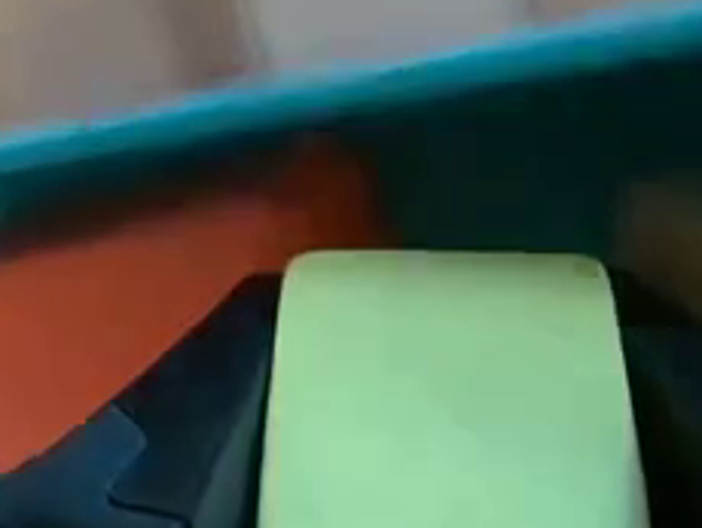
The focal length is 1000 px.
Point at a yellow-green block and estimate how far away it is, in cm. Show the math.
Position in the image: (456, 511)
Opposite edges: (264, 473), (639, 473)
Apparent size = 639 − 264 = 375 px
Physical size ≈ 2.8 cm
Distance = focal length × physical size ÷ apparent size = 1000 × 2.8 ÷ 375 = 7.5 cm
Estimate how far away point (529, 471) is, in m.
0.075
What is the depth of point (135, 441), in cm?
6.9
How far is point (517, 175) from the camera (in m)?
0.128
